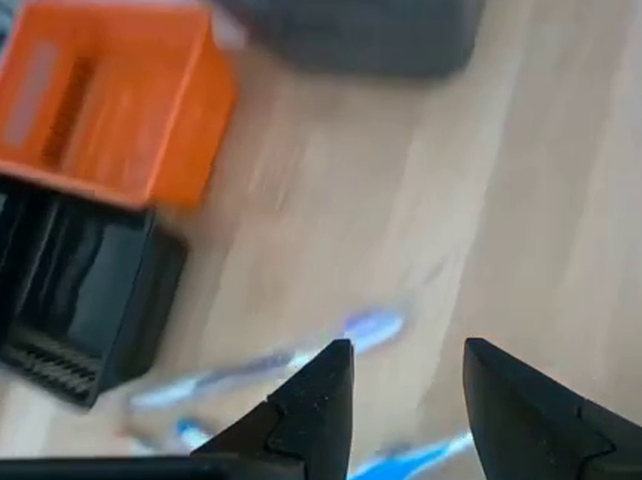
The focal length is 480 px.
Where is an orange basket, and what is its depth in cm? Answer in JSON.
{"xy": [104, 125], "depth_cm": 33.7}
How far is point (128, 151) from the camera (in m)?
0.33
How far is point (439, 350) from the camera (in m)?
0.24
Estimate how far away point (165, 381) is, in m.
0.29
